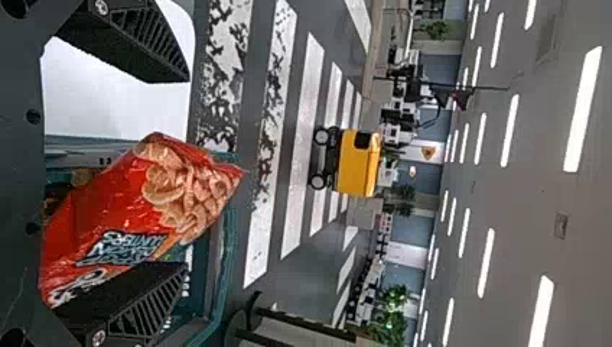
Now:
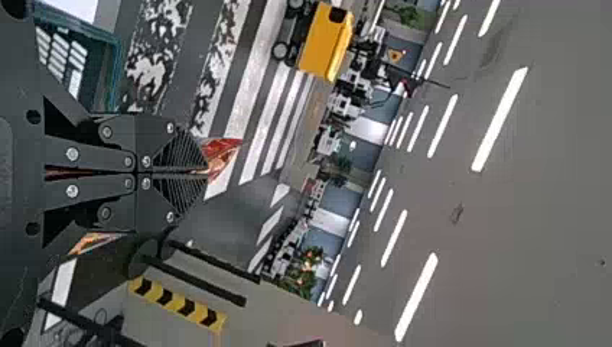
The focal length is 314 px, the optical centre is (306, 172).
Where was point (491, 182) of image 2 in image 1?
[594, 182]
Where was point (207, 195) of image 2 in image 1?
[283, 253]
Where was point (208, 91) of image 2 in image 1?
[268, 154]
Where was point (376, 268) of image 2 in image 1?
[472, 299]
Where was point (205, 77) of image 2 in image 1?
[263, 142]
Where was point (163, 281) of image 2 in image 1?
out of view
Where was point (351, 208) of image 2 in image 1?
[425, 236]
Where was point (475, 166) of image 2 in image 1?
[568, 167]
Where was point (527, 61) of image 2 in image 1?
[597, 41]
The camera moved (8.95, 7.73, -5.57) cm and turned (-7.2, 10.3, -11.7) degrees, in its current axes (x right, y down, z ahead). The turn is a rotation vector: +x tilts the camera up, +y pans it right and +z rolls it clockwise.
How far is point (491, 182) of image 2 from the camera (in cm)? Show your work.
In image 1: (594, 182)
Lens distortion: small
Corrected for the turn = (594, 182) rotated by (7.2, -10.3, 11.7) degrees = (500, 189)
Disparity in x = 500 - 491 = 9 px, too small to triangulate
Depth: about 329.2 cm
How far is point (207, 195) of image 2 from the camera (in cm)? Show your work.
In image 1: (283, 253)
Lens distortion: small
Corrected for the turn = (283, 253) rotated by (7.2, -10.3, 11.7) degrees = (214, 202)
Disparity in x = 214 - 207 = 7 px, too small to triangulate
Depth: about 318.0 cm
